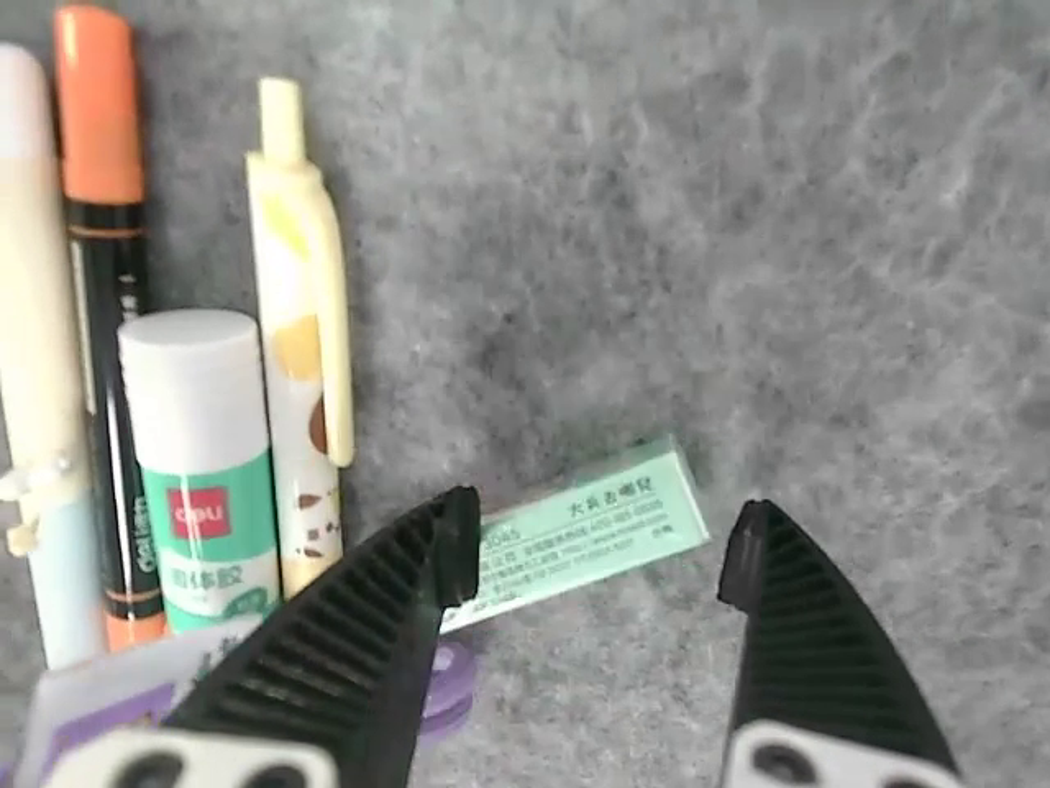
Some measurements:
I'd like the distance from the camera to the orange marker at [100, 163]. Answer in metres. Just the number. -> 0.108
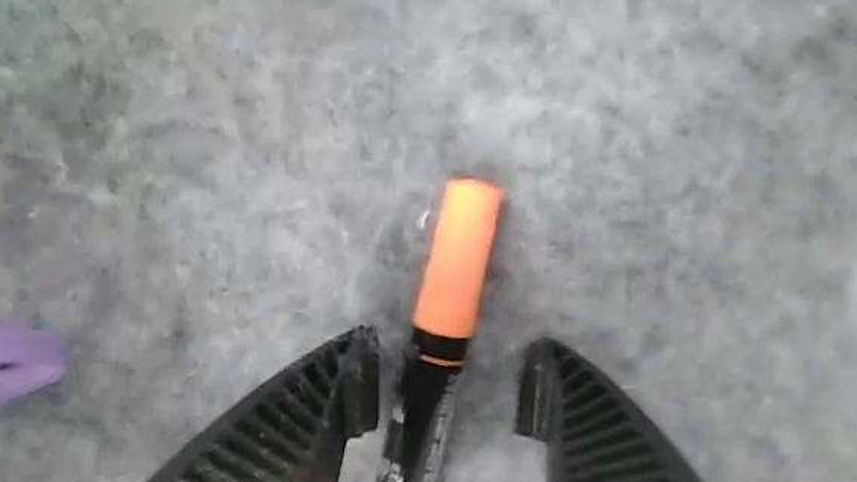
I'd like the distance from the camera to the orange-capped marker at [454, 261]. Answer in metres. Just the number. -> 0.114
